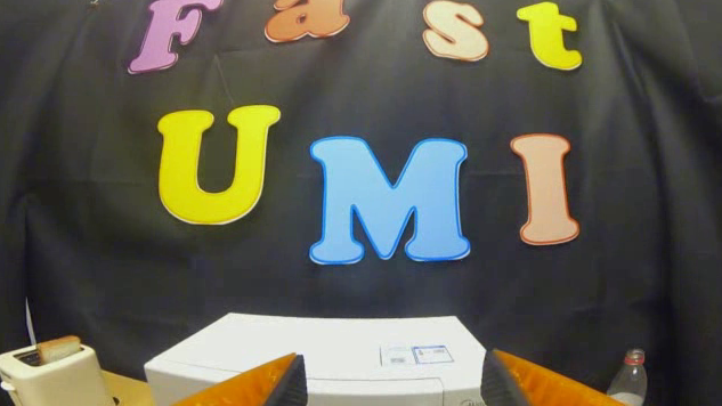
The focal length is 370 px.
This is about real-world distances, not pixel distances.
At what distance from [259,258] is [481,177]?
0.532 m

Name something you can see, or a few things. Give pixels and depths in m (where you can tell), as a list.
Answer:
- clear bottle [629, 379]
- white toaster [51, 384]
- white microwave [342, 402]: 0.310 m

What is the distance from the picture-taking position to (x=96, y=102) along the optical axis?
0.797m

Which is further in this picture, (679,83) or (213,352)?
(679,83)

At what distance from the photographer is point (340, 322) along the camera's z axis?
20.67 inches

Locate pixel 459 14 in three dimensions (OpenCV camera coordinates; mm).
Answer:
(252, -592, 871)

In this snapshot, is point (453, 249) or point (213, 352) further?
point (453, 249)

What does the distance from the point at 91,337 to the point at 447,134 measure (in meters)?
1.050

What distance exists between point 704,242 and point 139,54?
1486mm

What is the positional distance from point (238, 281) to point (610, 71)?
44.22 inches

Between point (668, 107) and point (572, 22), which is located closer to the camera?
point (668, 107)

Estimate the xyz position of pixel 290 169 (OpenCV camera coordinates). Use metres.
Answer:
(-0.157, -0.085, 0.815)

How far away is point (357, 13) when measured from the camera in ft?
2.874

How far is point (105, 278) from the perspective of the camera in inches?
28.95

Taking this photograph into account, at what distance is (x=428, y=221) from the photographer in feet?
2.606

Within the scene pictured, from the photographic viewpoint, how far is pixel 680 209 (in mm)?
601

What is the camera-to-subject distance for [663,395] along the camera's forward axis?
53.7 centimetres

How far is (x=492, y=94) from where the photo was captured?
83.7cm
